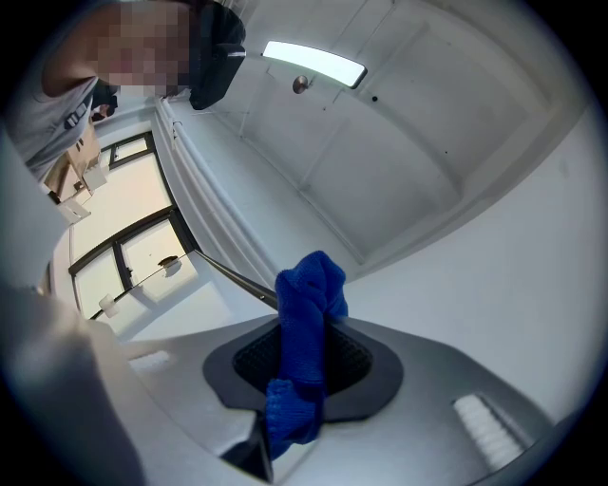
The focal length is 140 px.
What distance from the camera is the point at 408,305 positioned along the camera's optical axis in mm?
492

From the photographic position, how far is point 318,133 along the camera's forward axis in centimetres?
153.2

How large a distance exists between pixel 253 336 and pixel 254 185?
196.3 centimetres

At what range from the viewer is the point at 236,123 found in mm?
2069

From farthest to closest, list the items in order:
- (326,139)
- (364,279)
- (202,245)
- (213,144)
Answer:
(213,144)
(326,139)
(202,245)
(364,279)

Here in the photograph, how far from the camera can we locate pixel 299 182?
2014 millimetres

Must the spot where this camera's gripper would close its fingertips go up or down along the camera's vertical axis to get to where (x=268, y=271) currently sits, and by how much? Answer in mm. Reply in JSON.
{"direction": "down", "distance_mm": 139}

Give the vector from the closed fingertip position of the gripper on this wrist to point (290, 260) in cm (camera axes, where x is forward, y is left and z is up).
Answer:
(141.1, 13.3, -14.2)

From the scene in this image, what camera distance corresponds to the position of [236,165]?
5.893ft

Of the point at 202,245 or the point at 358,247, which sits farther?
the point at 358,247

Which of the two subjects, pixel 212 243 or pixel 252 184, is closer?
pixel 212 243

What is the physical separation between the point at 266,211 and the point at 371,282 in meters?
1.34

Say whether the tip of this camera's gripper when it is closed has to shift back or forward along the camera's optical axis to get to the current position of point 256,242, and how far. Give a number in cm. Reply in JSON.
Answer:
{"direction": "forward", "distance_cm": 76.8}

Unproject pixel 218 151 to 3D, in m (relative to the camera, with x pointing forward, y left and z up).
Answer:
(1.791, 1.277, 1.379)

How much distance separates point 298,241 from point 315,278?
5.115 feet

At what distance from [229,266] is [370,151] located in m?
1.86

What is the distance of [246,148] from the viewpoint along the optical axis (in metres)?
2.00

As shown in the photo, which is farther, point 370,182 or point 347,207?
point 347,207

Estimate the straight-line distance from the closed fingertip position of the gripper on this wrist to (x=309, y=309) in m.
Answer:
0.03

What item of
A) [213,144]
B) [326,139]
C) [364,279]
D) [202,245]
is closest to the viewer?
[364,279]

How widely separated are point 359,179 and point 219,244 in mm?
1663

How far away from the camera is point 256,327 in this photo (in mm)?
80

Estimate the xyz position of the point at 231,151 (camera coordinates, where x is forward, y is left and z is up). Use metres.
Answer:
(1.871, 1.107, 1.400)

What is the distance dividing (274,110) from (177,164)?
62.60 inches

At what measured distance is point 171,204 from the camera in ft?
4.75

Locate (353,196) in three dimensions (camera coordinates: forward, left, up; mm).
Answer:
(1665, -616, 565)

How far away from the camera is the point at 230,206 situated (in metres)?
0.91
